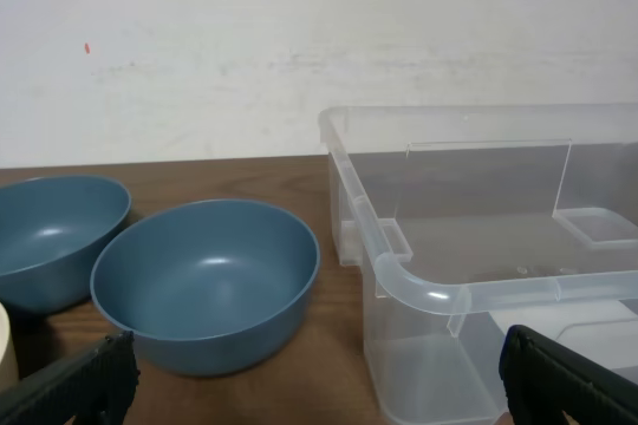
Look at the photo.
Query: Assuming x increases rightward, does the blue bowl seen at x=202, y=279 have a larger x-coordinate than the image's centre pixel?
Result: no
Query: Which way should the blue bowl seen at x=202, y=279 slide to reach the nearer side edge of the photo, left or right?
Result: left
